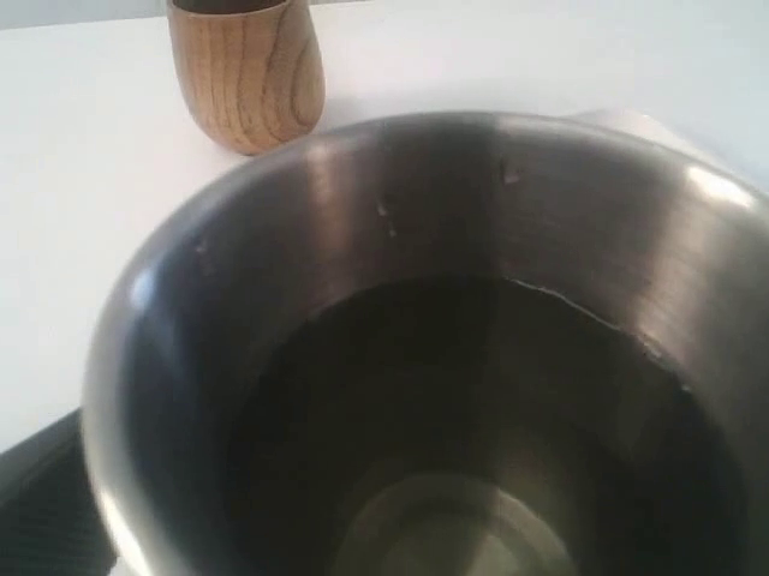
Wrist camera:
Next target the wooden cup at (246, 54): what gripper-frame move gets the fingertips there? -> Left by 66 mm, then up by 65 mm, then forward by 197 mm
